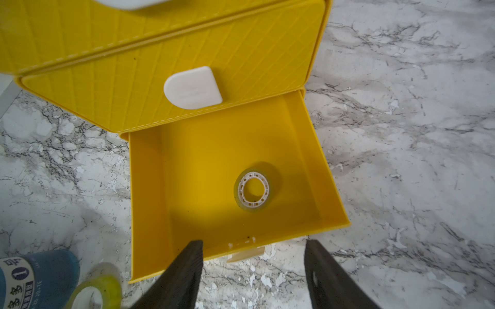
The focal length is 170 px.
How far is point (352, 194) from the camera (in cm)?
20.0
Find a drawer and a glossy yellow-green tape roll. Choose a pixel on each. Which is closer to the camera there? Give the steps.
Drawer: at (256, 49), depth ≈ 11.3 cm
Glossy yellow-green tape roll: at (100, 291), depth ≈ 18.2 cm
Comparison: 11.3 < 18.2
Closer: drawer
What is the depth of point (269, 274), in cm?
18.5
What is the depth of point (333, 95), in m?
0.24
